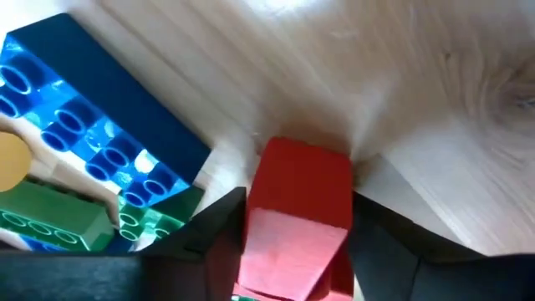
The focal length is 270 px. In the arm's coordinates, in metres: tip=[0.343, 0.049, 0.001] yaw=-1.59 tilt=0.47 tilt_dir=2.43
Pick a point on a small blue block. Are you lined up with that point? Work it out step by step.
Small blue block: pixel (68, 88)
Going straight down, the gripper lands at: (294, 200)
Error right in the picture ≈ -0.063 m
Error up in the picture ≈ 0.052 m
Picture right, in the arm's axes = (cos(yaw), sin(yaw)) = (cos(-1.59), sin(-1.59)) = (-0.019, -1.000)
Picture up, in the arm's axes = (-sin(yaw), cos(yaw)) = (1.000, -0.019)
Move = error right × picture right + error up × picture up = -0.063 × (-0.019, -1.000) + 0.052 × (1.000, -0.019) = (0.053, 0.062) m
Target = tip + move = (0.343, 0.049) + (0.053, 0.062) = (0.396, 0.111) m
Distance to move = √(0.053² + 0.062²) = 0.082 m
Lined up (within 0.02 m)? 0.082 ≥ 0.02, so no
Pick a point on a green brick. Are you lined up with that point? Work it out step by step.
Green brick: pixel (159, 220)
Going straight down, the gripper lands at: (294, 200)
Error right in the picture ≈ -0.054 m
Error up in the picture ≈ -0.009 m
Picture right, in the arm's axes = (cos(yaw), sin(yaw)) = (cos(-1.59), sin(-1.59)) = (-0.019, -1.000)
Picture up, in the arm's axes = (-sin(yaw), cos(yaw)) = (1.000, -0.019)
Move = error right × picture right + error up × picture up = -0.054 × (-0.019, -1.000) + (-0.009) × (1.000, -0.019) = (-0.008, 0.054) m
Target = tip + move = (0.343, 0.049) + (-0.008, 0.054) = (0.335, 0.103) m
Distance to move = √((-0.008)² + 0.054²) = 0.055 m
Lined up (within 0.02 m)? 0.055 ≥ 0.02, so no
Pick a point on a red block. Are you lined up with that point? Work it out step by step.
Red block: pixel (299, 217)
Going straight down, the gripper lands at: (294, 200)
Error right in the picture ≈ 0.006 m
Error up in the picture ≈ 0.024 m, after correcting for the viewing angle (in raw pixels, the point is below the landing spot)
Picture right, in the arm's axes = (cos(yaw), sin(yaw)) = (cos(-1.59), sin(-1.59)) = (-0.019, -1.000)
Picture up, in the arm's axes = (-sin(yaw), cos(yaw)) = (1.000, -0.019)
Move = error right × picture right + error up × picture up = 0.006 × (-0.019, -1.000) + 0.024 × (1.000, -0.019) = (0.024, -0.006) m
Target = tip + move = (0.343, 0.049) + (0.024, -0.006) = (0.367, 0.043) m
Distance to move = √(0.024² + (-0.006)²) = 0.025 m
Lined up (within 0.02 m)? 0.025 ≥ 0.02, so no
